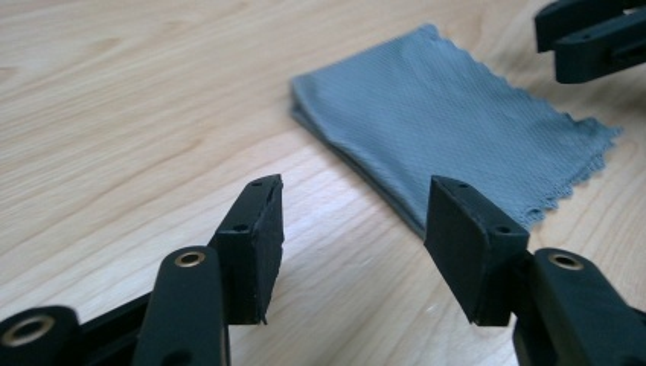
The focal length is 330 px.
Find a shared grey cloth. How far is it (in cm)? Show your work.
Position in the image: (409, 107)
Edges: (317, 70), (555, 201)
Span in the image = sqrt((555 - 317)**2 + (201 - 70)**2) = 272 px
Physical span ~ 12.8 cm
Distance from the camera = focal length * physical span / span in the image = 330 * 12.8 / 272 = 15.5 cm
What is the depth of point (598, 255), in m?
0.134
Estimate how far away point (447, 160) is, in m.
0.151
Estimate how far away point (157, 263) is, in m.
0.113
